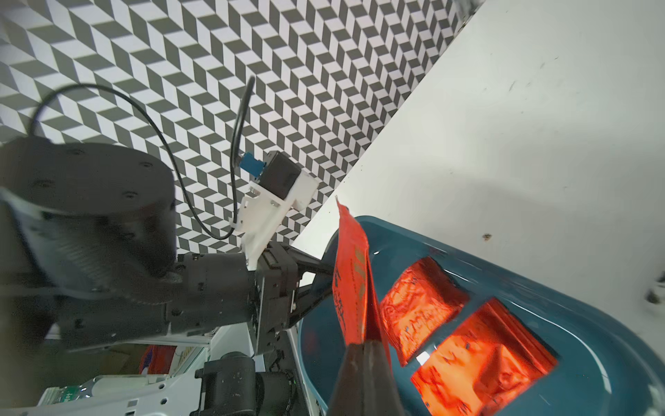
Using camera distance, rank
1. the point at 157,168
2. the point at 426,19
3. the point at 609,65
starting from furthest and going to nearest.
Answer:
1. the point at 426,19
2. the point at 609,65
3. the point at 157,168

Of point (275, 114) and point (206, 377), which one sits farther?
point (275, 114)

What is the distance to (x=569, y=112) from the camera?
0.928 feet

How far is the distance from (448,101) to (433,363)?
380 millimetres

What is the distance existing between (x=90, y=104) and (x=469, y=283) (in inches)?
21.01

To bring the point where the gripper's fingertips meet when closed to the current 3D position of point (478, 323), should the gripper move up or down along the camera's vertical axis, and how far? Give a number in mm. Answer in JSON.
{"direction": "down", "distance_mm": 33}

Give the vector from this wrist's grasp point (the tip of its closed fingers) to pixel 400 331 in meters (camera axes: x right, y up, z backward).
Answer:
(0.051, -0.054, -0.130)

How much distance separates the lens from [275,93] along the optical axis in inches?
16.84

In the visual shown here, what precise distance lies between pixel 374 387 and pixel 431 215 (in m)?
0.305

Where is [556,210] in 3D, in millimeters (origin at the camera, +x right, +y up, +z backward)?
(232, 5, -252)

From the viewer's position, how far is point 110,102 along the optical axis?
1.109 feet

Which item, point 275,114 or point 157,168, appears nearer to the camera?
point 157,168

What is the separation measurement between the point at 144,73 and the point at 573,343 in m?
0.573

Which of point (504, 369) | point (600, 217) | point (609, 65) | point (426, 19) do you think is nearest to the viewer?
point (504, 369)

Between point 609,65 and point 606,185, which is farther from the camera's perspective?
point 609,65

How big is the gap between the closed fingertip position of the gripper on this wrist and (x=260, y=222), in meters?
0.120

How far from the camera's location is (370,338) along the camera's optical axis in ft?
0.270

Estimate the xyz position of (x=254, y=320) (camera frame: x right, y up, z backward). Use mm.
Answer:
(-72, -81, -192)

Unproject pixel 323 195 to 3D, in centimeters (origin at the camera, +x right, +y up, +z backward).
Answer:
(-4.5, 4.5, -56.9)

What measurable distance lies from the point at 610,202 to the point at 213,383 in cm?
49.0

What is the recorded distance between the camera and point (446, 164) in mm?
357

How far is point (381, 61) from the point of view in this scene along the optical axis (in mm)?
496

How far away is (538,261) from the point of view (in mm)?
245

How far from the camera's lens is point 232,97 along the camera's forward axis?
0.399m

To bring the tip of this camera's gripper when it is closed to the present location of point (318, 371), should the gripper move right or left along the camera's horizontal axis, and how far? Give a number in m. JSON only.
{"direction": "left", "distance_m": 0.029}

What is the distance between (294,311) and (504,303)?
0.183 m

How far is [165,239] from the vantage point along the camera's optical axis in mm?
137
